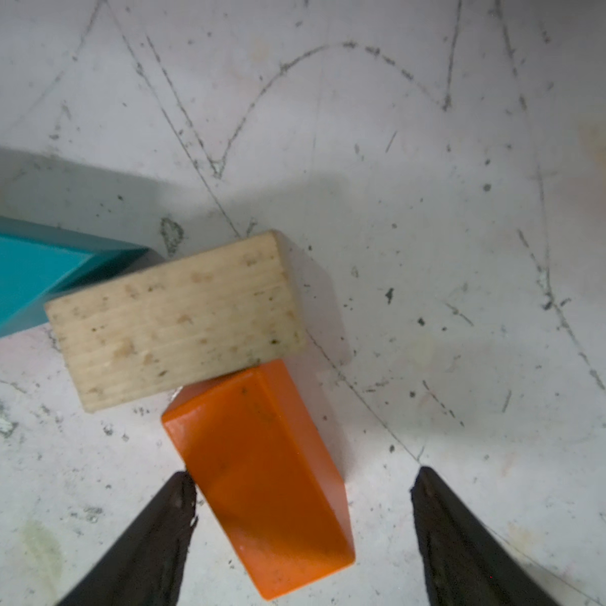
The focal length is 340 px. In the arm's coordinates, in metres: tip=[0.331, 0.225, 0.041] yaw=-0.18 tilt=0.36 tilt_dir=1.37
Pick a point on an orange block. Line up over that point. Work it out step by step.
Orange block: at (254, 446)
Going straight down, the gripper lands at: (301, 492)
Error right in the picture ≈ -0.012 m
Error up in the picture ≈ 0.015 m
Picture right, in the arm's axes = (cos(yaw), sin(yaw)) = (cos(-0.18), sin(-0.18)) = (0.984, -0.179)
Picture up, in the arm's axes = (-sin(yaw), cos(yaw)) = (0.179, 0.984)
Move = error right × picture right + error up × picture up = -0.012 × (0.984, -0.179) + 0.015 × (0.179, 0.984) = (-0.009, 0.017) m
Target = tip + move = (0.331, 0.225) + (-0.009, 0.017) = (0.322, 0.242) m
Distance to move = √((-0.009)² + 0.017²) = 0.019 m
Lined up before the move (within 0.02 m)? 0.019 < 0.02, so yes
